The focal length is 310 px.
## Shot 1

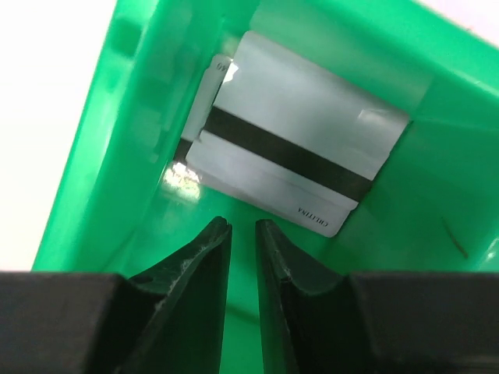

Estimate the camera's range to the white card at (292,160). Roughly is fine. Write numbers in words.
fifteen centimetres
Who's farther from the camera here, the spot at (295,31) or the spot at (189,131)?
the spot at (189,131)
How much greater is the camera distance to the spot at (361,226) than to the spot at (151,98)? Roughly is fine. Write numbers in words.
six centimetres
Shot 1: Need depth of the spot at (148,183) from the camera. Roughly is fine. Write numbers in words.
fourteen centimetres
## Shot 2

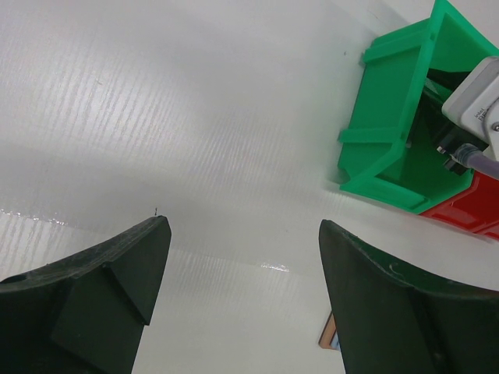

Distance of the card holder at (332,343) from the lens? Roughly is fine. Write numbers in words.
thirty-five centimetres
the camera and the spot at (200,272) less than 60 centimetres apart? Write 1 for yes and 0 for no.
1
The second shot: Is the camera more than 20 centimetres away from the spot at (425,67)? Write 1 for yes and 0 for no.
1
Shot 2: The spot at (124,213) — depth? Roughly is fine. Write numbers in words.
twenty-four centimetres
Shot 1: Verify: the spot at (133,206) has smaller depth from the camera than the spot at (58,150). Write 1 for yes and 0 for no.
1
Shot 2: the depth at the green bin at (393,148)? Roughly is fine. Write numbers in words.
twenty-six centimetres
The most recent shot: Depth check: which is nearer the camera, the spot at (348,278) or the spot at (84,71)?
the spot at (348,278)
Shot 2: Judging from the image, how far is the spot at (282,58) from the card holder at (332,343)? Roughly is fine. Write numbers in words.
thirty-two centimetres
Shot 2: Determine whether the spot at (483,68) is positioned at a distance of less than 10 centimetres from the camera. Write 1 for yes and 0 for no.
0
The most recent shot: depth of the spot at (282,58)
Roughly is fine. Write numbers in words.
twenty-eight centimetres
